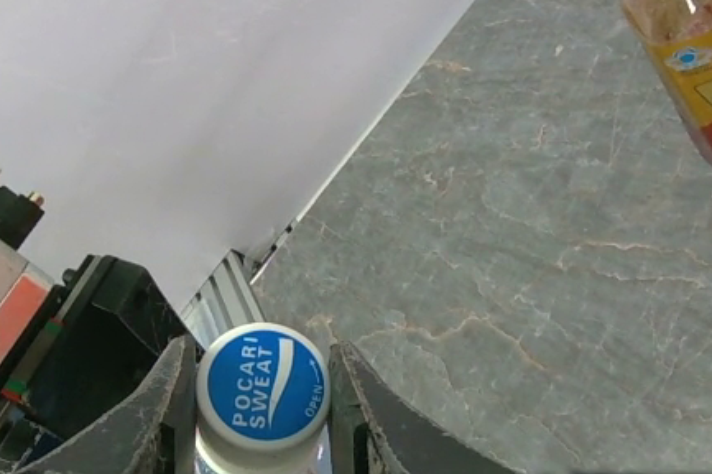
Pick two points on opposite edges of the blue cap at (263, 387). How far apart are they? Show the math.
True size ~ 2.6 cm
Endpoints: (263, 323), (263, 450)
Size in pixels = 450 - 323 = 127 px
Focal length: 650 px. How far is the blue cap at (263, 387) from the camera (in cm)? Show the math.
Distance = focal length * true size / size in pixels = 650 * 2.6 / 127 = 13.3 cm
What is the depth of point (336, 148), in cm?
78.2
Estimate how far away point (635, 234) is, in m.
0.419
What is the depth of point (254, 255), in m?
0.809
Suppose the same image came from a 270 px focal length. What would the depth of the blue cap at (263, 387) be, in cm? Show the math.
Distance = focal length * true size / size in pixels = 270 * 2.6 / 127 = 5.5 cm
